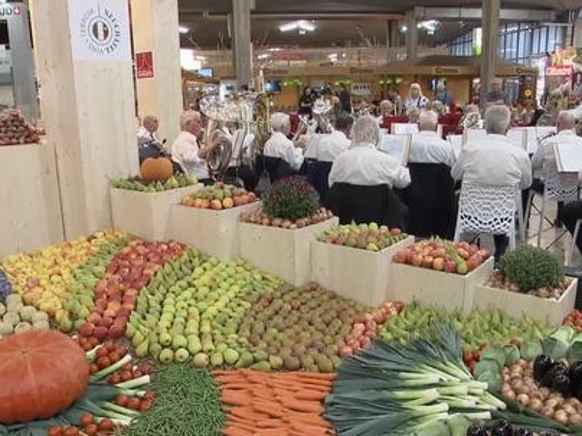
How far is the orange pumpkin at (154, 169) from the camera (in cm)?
464.1
